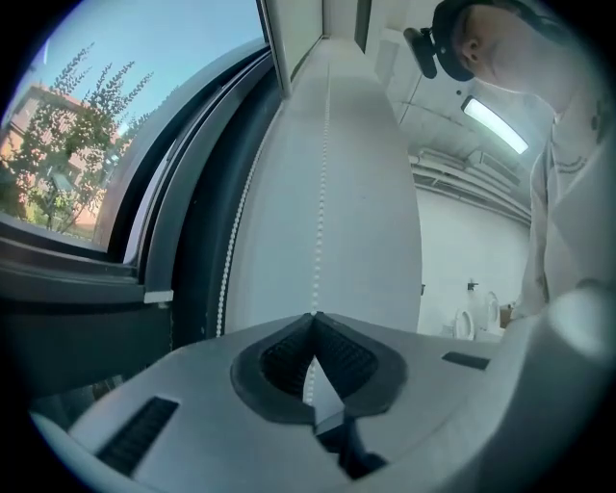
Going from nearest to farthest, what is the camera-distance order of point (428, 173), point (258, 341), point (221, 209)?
point (258, 341) → point (221, 209) → point (428, 173)

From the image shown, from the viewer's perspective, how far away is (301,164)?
18.4 cm

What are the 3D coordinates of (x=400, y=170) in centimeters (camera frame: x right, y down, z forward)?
(12.6, -10.2, 16.9)

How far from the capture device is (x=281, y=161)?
189 millimetres

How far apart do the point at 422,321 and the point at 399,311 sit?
6.579 ft

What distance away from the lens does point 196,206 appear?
141 mm

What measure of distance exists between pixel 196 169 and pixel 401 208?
0.791 feet

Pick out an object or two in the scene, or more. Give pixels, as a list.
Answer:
- chain [320, 222]

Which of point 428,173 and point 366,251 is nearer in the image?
point 366,251

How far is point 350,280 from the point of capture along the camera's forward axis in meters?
0.148

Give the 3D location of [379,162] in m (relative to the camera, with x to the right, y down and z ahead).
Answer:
(0.097, -0.114, 0.174)

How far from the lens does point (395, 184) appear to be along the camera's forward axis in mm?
165

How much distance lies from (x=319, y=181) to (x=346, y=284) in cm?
12.8

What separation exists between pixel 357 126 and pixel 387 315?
273 millimetres

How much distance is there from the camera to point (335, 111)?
0.203 m

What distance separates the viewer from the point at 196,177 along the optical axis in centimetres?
12.7

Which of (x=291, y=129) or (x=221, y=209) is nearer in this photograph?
(x=221, y=209)

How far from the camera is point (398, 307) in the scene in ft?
0.449
